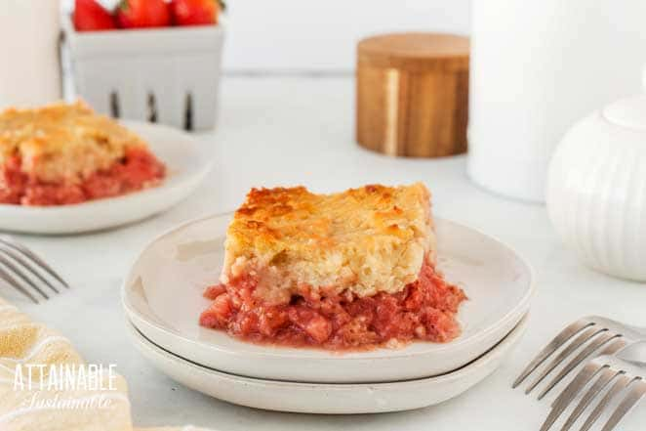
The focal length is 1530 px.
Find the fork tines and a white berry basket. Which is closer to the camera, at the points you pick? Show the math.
Fork tines: pixel (570, 346), depth ≈ 63.7 cm
White berry basket: pixel (149, 73), depth ≈ 94.3 cm
Depths: 63.7 < 94.3
Answer: fork tines
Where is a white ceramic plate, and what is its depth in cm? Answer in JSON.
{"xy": [201, 265], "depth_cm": 68.1}
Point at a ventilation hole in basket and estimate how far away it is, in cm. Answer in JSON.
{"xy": [188, 112], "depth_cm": 96.5}
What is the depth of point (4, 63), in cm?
92.1
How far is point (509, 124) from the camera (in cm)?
82.5
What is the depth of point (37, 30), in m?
0.934
